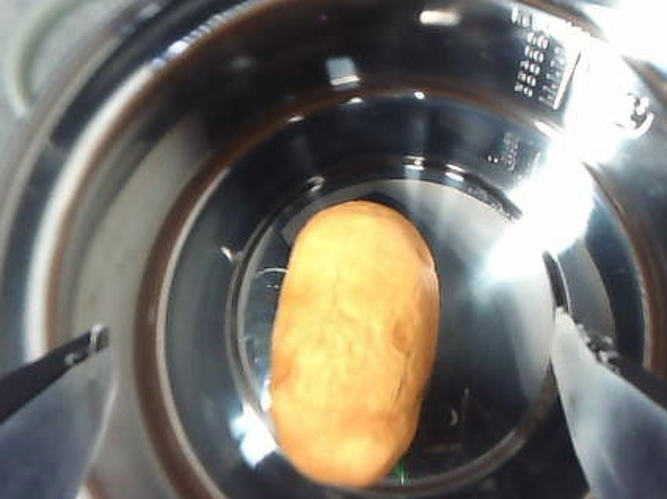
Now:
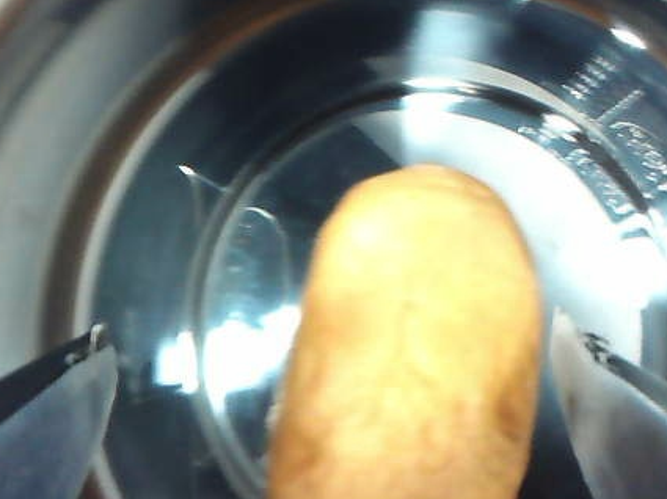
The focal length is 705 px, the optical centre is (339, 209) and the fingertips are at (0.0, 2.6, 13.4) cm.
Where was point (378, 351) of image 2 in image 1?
[321, 305]
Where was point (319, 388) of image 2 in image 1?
[289, 330]
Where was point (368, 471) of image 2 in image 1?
[317, 373]
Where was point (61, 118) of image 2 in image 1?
[145, 200]
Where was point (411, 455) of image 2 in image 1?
[342, 362]
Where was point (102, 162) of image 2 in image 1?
[172, 225]
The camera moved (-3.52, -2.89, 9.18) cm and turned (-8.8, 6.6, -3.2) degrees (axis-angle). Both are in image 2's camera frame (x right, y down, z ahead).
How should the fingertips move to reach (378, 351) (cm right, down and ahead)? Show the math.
Same point in image 1: (321, 305)
Lens distortion: small
Corrected for the turn = (321, 305) rotated by (8.8, -6.6, 3.2) degrees = (237, 193)
Parallax in y = 193 - 351 = -158 px
Pixels from centre = 193 - 209 = -16 px
Depth = (focal length * move down - pixels from centre * move ahead) / parallax = (705 * (-2.89) - (-16) * 9.18) / (-158) = (-2037.45 - (-146.88)) / (-158) = -1890.57 / (-158) = 12.0 cm
Right of the camera = (x - centre x) * depth / focal length = (378 - 339) * 12.0 / 705 = 0.7 cm
Down from the camera = (y - centre y) * depth / focal length = (351 - 209) * 12.0 / 705 = 2.4 cm
From the fingertips = (right, down, depth) - fingertips = (0.7, 2.4, 12.0) - (0.0, 2.6, 13.4) = (0.7, -0.2, -1.4) cm
Between the fingers? yes
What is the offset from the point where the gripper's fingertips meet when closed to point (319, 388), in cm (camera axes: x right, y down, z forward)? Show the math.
Same point in image 1: (289, 330)
Lens distortion: small
Corrected for the turn = (289, 330) rotated by (8.8, -6.6, 3.2) degrees = (204, 216)
Parallax in y = 216 - 388 = -172 px
Pixels from centre = 216 - 209 = 7 px
Depth = (focal length * move down - pixels from centre * move ahead) / parallax = (705 * (-2.89) - 7 * 9.18) / (-172) = (-2037.45 - 64.26) / (-172) = -2101.71 / (-172) = 12.2 cm
Right of the camera = (x - centre x) * depth / focal length = (319 - 339) * 12.2 / 705 = -0.3 cm
Down from the camera = (y - centre y) * depth / focal length = (388 - 209) * 12.2 / 705 = 3.1 cm
From the fingertips = (right, down, depth) - fingertips = (-0.3, 3.1, 12.2) - (0.0, 2.6, 13.4) = (-0.3, 0.5, -1.2) cm
Between the fingers? yes
